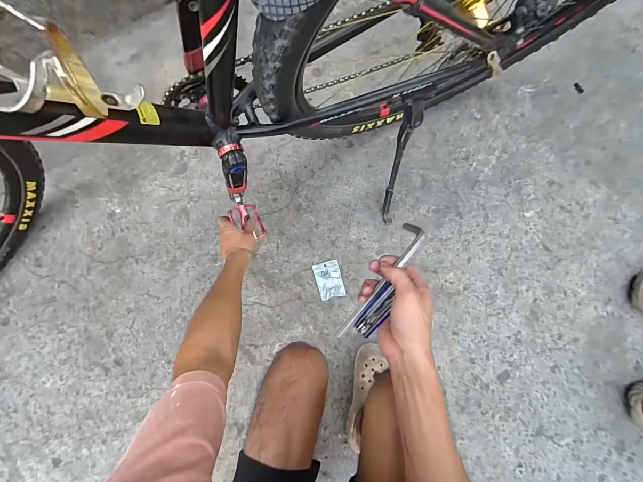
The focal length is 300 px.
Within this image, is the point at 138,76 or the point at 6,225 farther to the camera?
the point at 138,76

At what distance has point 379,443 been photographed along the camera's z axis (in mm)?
378

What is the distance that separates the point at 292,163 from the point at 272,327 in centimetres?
44.7

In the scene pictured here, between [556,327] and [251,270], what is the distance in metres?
0.821

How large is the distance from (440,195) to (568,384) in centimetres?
58.3

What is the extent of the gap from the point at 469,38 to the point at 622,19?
91.0 cm

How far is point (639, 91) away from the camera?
0.837 metres

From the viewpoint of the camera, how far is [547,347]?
30.94 inches

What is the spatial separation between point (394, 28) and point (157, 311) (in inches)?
39.94

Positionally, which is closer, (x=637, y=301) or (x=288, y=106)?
(x=288, y=106)

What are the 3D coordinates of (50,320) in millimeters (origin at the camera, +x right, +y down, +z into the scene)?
(-713, 209, 790)

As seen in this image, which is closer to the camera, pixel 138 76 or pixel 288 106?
pixel 288 106

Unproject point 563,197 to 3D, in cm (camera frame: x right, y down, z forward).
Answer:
(67.2, -12.2, 83.3)

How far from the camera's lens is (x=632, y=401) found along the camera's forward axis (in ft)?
2.406

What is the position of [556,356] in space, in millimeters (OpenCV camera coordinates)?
(615, 302, 785)

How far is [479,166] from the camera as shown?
0.828m

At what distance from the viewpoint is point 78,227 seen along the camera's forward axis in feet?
2.669

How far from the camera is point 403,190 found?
82.6 cm

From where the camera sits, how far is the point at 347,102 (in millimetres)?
482

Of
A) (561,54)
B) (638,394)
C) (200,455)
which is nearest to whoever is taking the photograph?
(200,455)

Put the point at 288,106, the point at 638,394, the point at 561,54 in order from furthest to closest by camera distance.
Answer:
the point at 561,54 > the point at 638,394 > the point at 288,106

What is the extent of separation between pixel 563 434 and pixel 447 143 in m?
0.812

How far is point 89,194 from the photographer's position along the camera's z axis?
2.689 ft
